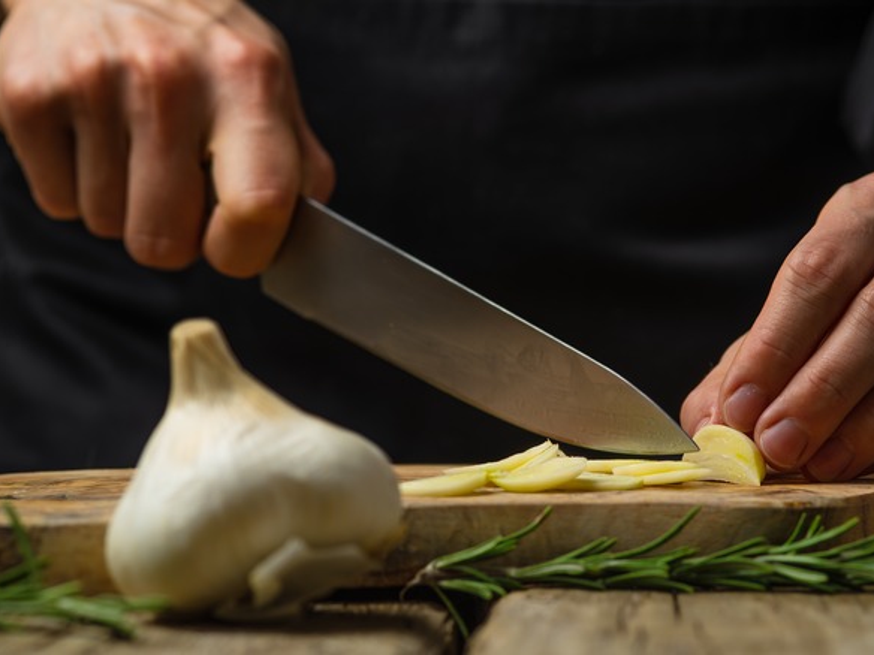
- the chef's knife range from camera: 715 millimetres
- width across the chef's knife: 34 millimetres
